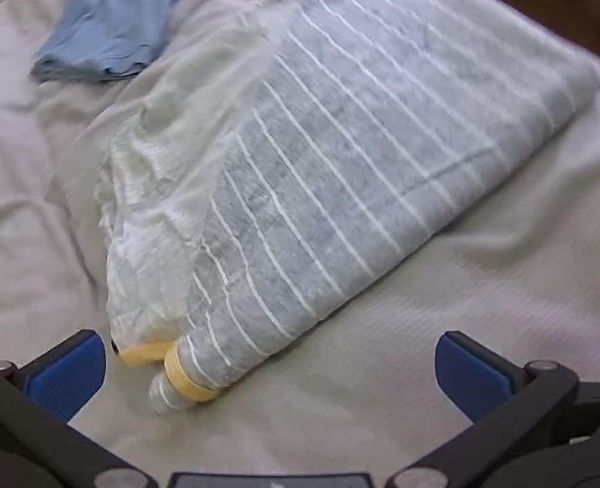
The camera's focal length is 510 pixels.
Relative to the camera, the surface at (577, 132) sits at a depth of 0.245m.
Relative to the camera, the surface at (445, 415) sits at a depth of 0.229m.
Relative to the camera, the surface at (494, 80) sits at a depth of 0.270m.
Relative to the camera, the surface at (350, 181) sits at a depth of 0.283m.
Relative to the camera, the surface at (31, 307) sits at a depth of 0.442m.
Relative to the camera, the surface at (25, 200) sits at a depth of 0.509m.
